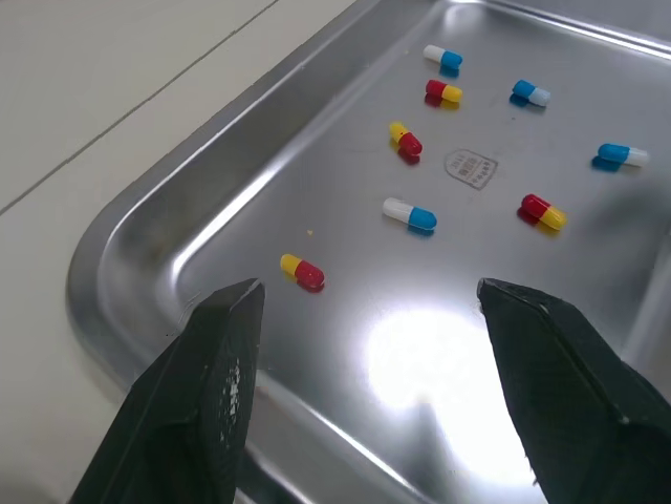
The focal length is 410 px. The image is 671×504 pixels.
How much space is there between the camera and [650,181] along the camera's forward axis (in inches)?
7.10

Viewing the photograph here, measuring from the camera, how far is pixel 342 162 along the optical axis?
19.6cm

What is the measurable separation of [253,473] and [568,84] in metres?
0.233

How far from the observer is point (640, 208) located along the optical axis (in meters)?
0.173

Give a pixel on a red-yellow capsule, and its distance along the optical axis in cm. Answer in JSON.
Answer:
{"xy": [302, 271], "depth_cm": 15.9}

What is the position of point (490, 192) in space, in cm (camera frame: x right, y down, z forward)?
(6.7, -2.6, 18.2)

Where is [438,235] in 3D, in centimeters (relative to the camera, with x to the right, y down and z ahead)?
(4.1, -0.7, 17.1)

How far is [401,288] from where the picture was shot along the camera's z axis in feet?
0.522

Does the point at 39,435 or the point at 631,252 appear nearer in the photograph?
the point at 39,435

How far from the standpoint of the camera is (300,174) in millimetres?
192

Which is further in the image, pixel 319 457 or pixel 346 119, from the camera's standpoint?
pixel 346 119

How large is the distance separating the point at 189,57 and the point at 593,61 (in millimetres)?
234

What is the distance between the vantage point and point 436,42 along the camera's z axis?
242 mm

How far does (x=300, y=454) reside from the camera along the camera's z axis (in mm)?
115

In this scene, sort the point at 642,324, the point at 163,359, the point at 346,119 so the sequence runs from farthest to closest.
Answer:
the point at 346,119 > the point at 642,324 > the point at 163,359

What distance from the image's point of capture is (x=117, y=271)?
5.74 inches

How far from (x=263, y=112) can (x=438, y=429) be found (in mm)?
147

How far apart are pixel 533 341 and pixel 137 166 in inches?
7.66
